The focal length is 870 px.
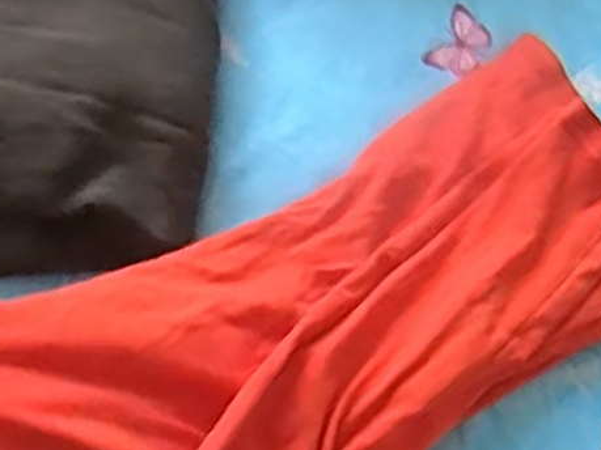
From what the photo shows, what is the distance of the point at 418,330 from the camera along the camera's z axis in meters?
0.53

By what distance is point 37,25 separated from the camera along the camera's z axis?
56.4cm

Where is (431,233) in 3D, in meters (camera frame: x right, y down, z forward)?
(0.084, 0.006, 0.564)

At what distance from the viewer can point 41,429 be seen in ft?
1.30

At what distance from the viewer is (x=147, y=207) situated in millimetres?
560

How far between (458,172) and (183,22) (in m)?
0.21

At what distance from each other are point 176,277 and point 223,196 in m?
0.10

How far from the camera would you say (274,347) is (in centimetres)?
48.7

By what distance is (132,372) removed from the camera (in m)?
0.44

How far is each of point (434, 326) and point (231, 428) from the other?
0.492ft

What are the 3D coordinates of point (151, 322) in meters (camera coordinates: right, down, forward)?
(-0.081, 0.053, 0.464)

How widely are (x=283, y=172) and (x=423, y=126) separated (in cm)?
10.1

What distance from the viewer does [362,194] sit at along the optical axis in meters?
0.57

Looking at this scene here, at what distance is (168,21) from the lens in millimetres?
583

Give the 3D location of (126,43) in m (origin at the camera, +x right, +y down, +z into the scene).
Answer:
(-0.114, -0.117, 0.570)

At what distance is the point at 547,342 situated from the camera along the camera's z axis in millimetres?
544

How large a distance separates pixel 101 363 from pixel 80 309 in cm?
3.2
